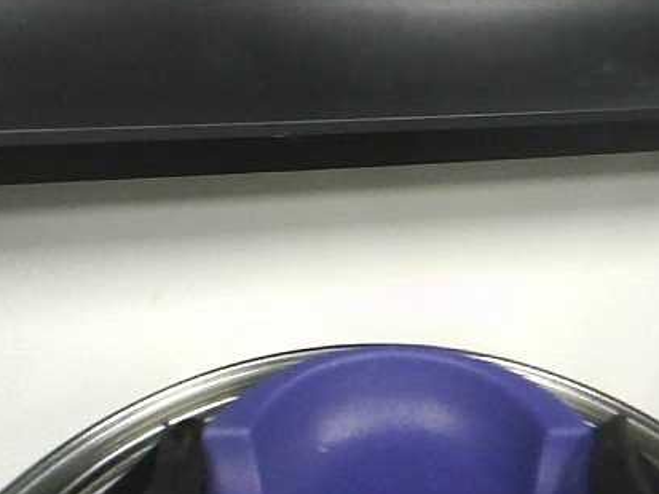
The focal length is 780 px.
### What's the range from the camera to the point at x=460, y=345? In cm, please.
about 46 cm

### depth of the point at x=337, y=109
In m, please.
about 0.36 m

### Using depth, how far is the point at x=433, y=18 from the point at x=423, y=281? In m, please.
about 0.15 m

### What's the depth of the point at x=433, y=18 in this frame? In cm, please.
about 38 cm

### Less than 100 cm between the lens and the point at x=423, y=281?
yes

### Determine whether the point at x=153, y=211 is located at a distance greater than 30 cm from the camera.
yes

